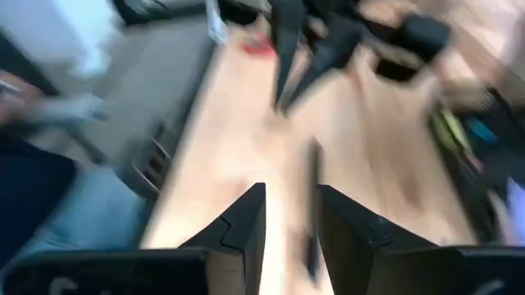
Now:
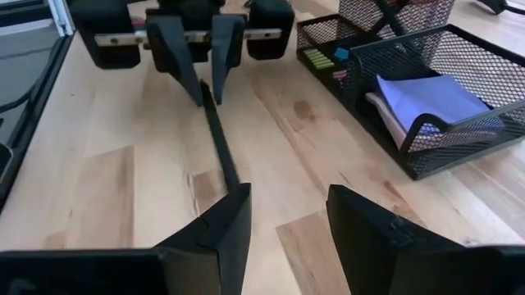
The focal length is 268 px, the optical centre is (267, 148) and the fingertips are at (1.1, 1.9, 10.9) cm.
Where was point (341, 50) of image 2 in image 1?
[482, 127]
